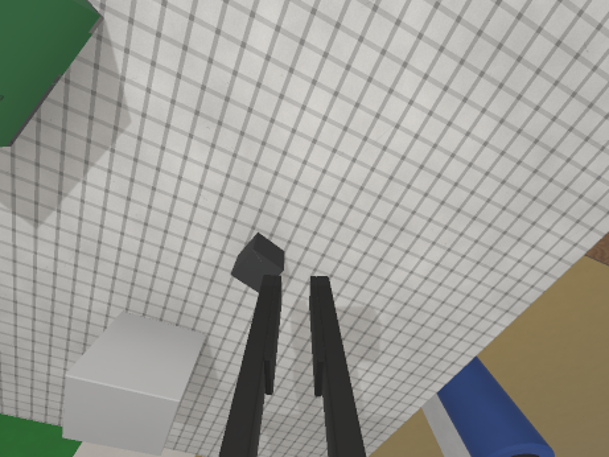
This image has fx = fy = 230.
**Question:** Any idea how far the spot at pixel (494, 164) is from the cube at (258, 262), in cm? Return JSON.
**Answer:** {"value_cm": 18.1}

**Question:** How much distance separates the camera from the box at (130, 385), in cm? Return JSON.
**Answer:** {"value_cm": 16.3}

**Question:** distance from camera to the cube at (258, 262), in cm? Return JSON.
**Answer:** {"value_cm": 16.2}

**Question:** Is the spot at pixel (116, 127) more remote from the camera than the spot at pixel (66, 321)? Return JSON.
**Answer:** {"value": false}

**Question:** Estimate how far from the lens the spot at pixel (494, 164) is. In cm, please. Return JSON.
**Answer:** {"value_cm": 17.3}

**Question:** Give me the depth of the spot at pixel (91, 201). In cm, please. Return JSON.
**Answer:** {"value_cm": 16.4}

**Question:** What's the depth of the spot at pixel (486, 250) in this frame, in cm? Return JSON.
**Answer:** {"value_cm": 20.3}

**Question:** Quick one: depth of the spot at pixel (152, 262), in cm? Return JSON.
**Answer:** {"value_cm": 18.8}

